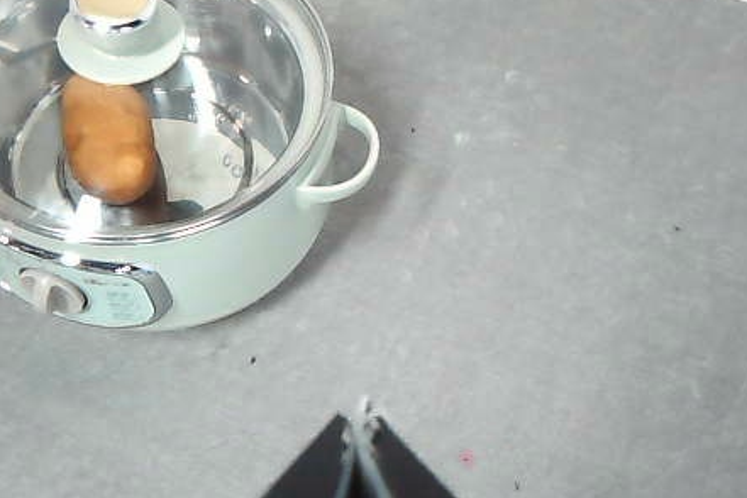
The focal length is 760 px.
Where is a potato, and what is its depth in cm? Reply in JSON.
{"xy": [109, 136], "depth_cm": 46.1}
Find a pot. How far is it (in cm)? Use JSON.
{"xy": [214, 278], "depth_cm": 46.0}
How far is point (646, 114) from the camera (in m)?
0.66
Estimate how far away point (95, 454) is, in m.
0.49
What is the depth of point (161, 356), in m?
0.53
